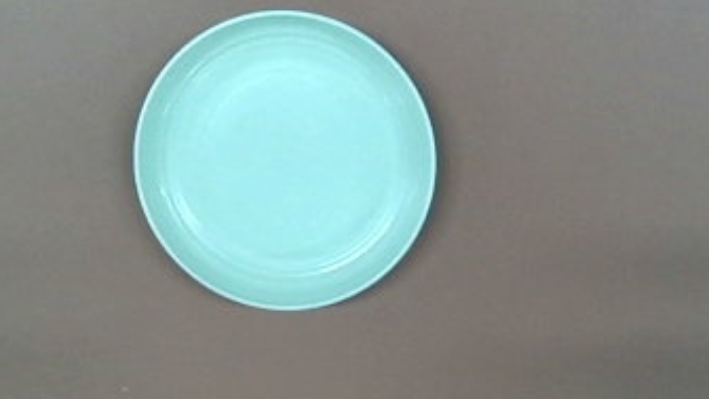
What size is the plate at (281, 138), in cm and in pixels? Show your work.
Actual span ~ 19.8 cm
Edge pixels: (178, 53), (391, 267)
Apparent span = sqrt((391 - 178)**2 + (267 - 53)**2) = 302 px
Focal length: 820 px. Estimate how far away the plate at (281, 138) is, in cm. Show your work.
Distance = focal length * actual span / apparent span = 820 * 19.8 / 302 = 53.8 cm
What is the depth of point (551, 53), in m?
0.543
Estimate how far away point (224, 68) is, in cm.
54.3
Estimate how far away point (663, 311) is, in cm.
57.5
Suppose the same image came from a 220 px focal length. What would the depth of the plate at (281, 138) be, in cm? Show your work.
Distance = focal length * actual span / apparent span = 220 * 19.8 / 302 = 14.4 cm
